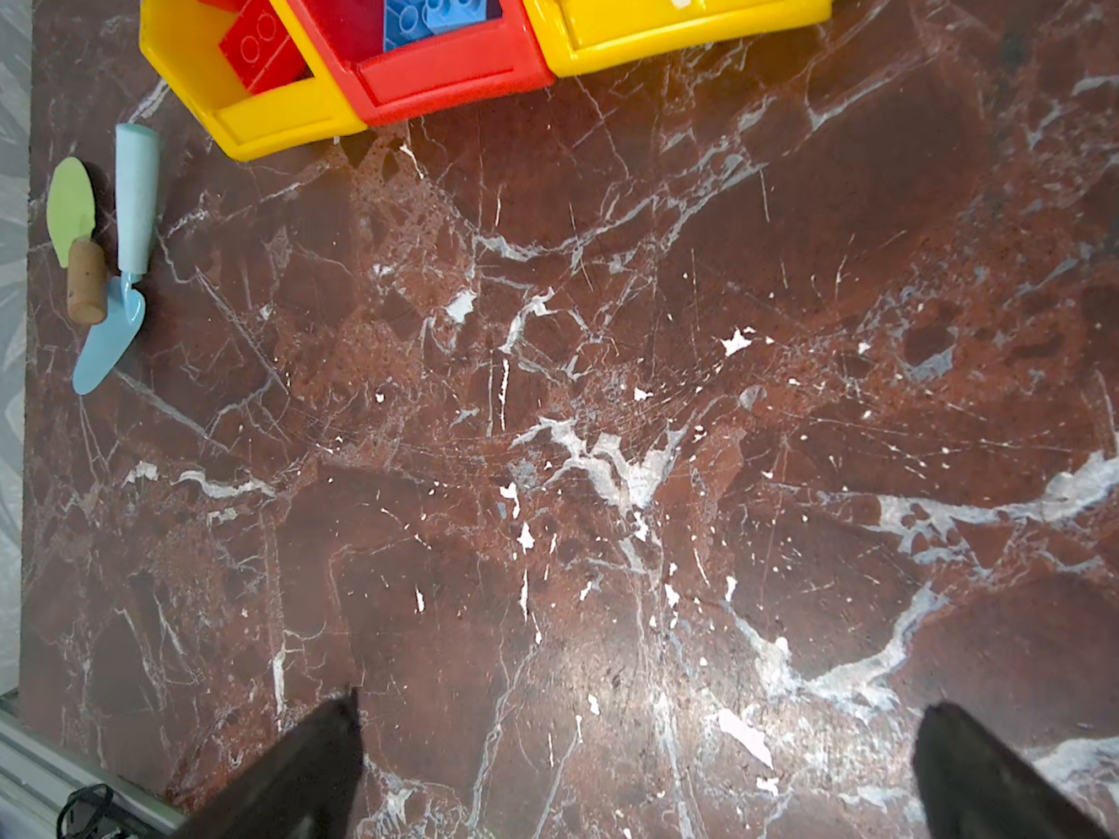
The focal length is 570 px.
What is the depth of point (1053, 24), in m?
0.202
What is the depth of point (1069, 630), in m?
0.198
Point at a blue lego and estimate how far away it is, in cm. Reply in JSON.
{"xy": [406, 2], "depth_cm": 30.8}
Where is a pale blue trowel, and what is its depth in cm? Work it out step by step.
Pixel: (113, 332)
Endpoints: (103, 379), (146, 128)
Apparent span = √((146 - 103)² + (379 - 128)²) = 255 px
Physical span ≈ 18.1 cm
Distance from the camera = focal length · physical span / apparent span = 570 · 18.1 / 255 = 40.5 cm
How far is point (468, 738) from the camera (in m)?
0.309
